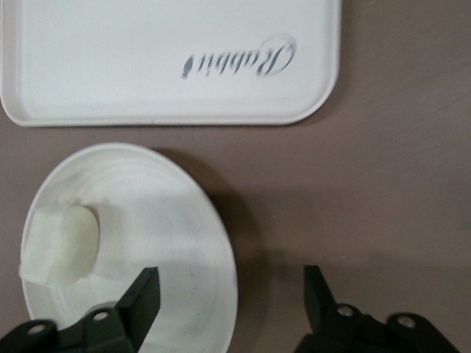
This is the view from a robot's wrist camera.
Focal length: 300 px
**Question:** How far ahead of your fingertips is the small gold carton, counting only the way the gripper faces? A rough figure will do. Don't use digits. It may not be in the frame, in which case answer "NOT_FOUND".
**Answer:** NOT_FOUND

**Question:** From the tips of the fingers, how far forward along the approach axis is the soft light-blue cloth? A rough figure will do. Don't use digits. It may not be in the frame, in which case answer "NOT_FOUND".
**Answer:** NOT_FOUND

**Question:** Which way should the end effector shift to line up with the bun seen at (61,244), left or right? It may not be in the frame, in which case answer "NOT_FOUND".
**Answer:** Left

